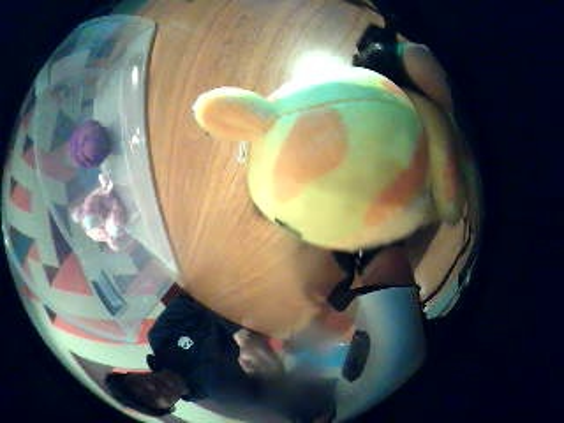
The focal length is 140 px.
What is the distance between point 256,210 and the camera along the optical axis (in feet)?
0.331

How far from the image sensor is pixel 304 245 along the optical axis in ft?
0.325

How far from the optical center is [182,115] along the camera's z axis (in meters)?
0.083
